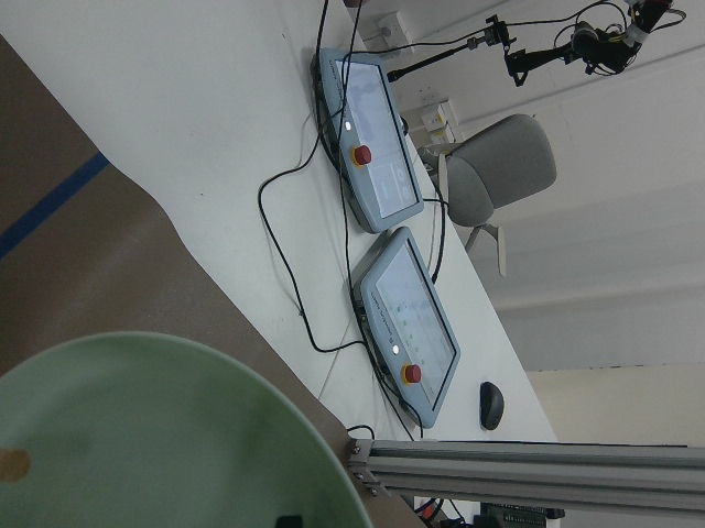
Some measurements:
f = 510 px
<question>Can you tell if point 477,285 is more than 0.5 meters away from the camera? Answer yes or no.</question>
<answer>yes</answer>
